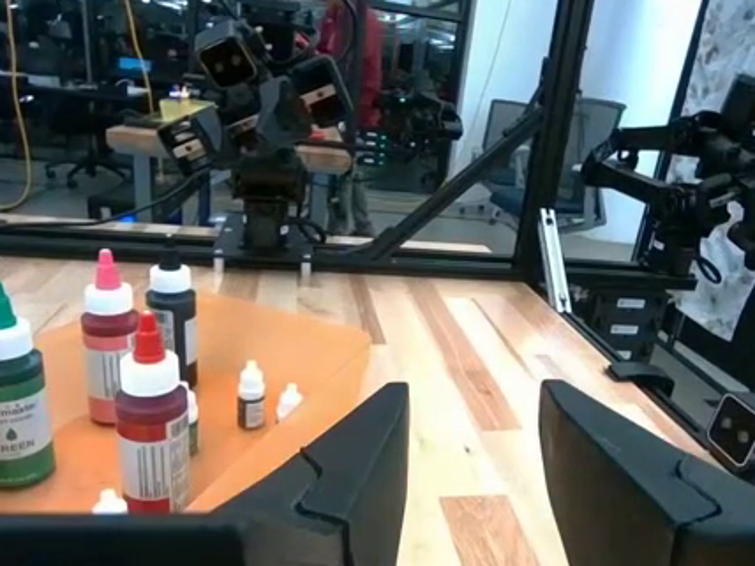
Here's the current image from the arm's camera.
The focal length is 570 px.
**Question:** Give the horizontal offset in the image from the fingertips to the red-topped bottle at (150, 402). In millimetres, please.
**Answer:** To line the gripper up with the red-topped bottle at (150, 402), it needs to move 148 mm left.

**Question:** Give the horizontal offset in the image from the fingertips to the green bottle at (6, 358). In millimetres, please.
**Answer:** To line the gripper up with the green bottle at (6, 358), it needs to move 235 mm left.

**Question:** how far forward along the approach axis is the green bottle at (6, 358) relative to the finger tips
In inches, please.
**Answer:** The axial distance from the jaws to the green bottle at (6, 358) is 6.9 in.

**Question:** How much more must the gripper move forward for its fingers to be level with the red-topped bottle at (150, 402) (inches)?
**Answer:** Looking down the gripper's axis, the fingertips are behind the red-topped bottle at (150, 402) by 6.0 in.

